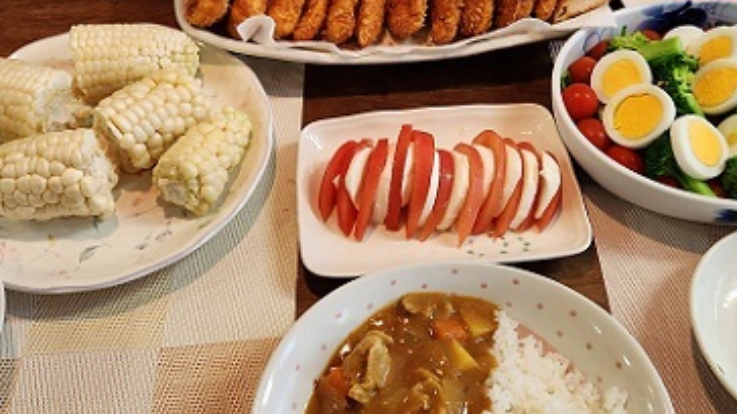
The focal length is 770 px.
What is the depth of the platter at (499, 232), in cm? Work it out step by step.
Edges: (296, 203), (575, 175)
True size ≈ 17.0 cm
Apparent size = √((575 - 296)² + (203 - 175)²) = 280 px
Depth = focal length × true size / apparent size = 770 × 17.0 / 280 = 46.8 cm
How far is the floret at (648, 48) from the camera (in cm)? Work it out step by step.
Edges: (610, 43), (685, 52)
True size ≈ 4.9 cm
Apparent size = √((685 - 610)² + (52 - 43)²) = 76 px
Depth = focal length × true size / apparent size = 770 × 4.9 / 76 = 49.6 cm
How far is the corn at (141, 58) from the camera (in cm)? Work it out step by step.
Edges: (72, 66), (199, 51)
True size ≈ 8.2 cm
Apparent size = √((199 - 72)² + (66 - 51)²) = 128 px
Depth = focal length × true size / apparent size = 770 × 8.2 / 128 = 49.3 cm
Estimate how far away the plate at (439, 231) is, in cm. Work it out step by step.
Edges: (296, 202), (575, 176)
True size ≈ 17.0 cm
Apparent size = √((575 - 296)² + (202 - 176)²) = 280 px
Depth = focal length × true size / apparent size = 770 × 17.0 / 280 = 46.8 cm
